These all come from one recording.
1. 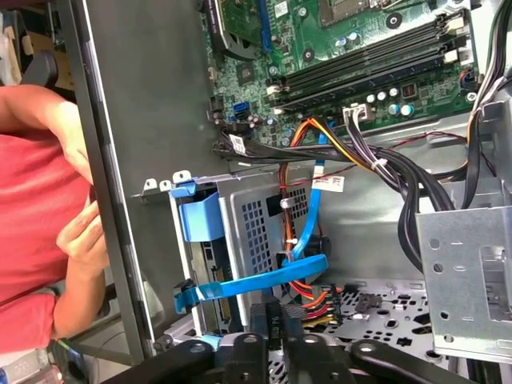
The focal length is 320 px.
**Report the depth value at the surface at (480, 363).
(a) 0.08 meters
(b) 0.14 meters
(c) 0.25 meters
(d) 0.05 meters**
(b)

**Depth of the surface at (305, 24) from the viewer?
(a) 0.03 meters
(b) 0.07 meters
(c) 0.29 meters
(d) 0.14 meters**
(c)

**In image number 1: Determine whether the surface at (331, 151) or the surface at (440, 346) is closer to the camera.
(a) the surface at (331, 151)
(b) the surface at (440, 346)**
(b)

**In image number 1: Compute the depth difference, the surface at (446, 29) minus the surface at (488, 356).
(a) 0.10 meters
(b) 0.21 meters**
(a)

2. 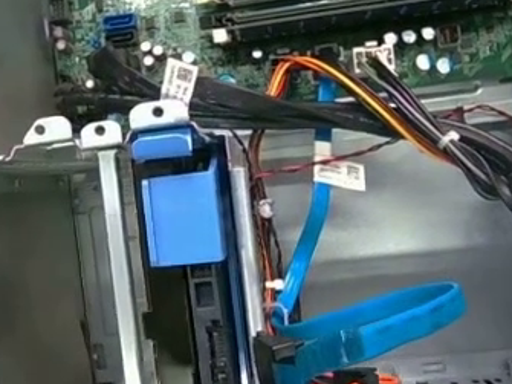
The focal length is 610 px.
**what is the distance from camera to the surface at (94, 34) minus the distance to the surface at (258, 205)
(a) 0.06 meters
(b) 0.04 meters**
(a)

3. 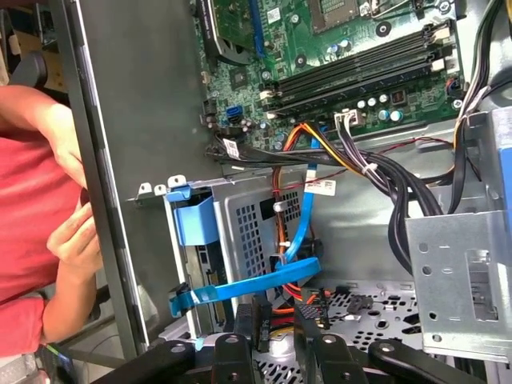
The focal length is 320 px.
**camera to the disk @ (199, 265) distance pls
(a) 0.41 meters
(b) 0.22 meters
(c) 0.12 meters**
(b)

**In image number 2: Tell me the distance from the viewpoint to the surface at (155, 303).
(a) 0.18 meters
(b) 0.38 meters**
(a)

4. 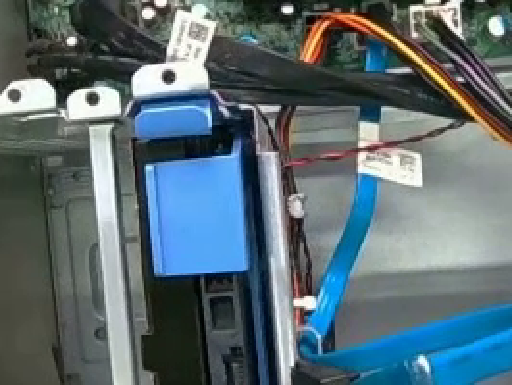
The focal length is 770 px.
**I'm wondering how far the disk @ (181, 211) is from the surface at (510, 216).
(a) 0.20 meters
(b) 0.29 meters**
(a)

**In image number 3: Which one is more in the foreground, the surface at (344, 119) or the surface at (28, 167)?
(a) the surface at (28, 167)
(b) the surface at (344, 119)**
(b)

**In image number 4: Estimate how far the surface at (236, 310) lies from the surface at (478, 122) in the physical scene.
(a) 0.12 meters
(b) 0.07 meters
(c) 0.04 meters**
(a)

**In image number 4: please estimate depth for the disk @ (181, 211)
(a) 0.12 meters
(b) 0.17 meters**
(b)

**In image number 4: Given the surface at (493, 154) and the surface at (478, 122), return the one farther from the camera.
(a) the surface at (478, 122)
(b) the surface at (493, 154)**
(b)

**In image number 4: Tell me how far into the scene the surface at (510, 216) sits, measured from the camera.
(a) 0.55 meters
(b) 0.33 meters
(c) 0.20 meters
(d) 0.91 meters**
(b)

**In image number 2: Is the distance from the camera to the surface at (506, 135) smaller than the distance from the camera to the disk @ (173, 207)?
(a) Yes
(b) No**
(b)

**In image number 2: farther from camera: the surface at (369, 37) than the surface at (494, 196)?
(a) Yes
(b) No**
(a)

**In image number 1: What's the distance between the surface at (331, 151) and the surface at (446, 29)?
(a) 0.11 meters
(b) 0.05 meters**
(a)

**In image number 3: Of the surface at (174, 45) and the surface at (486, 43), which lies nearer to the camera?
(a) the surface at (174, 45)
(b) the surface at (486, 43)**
(b)

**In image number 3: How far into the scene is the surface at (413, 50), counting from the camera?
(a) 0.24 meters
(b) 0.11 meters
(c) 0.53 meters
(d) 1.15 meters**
(a)

